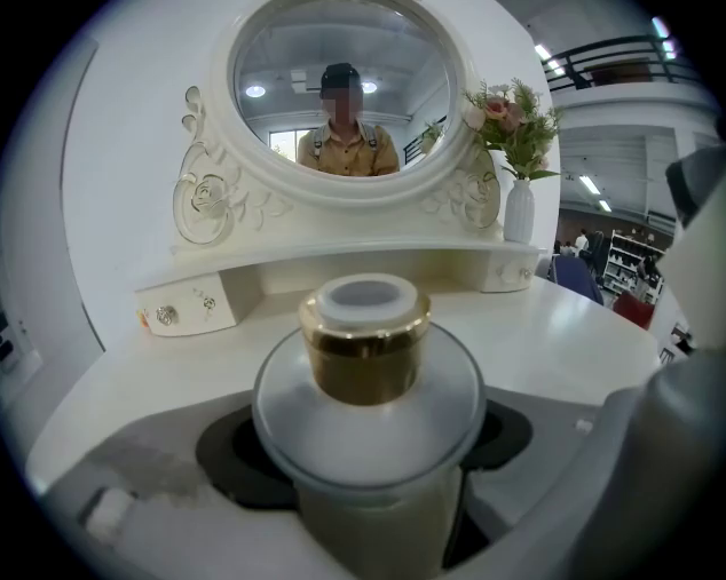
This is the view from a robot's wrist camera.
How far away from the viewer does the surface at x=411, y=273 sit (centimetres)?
33 centimetres.
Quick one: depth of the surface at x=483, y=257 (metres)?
0.25 metres.
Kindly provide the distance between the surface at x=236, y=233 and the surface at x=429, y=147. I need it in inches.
18 inches.
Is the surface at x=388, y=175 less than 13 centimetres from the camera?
No.
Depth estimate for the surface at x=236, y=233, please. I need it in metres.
0.25 metres.
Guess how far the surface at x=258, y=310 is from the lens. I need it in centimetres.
24 centimetres.
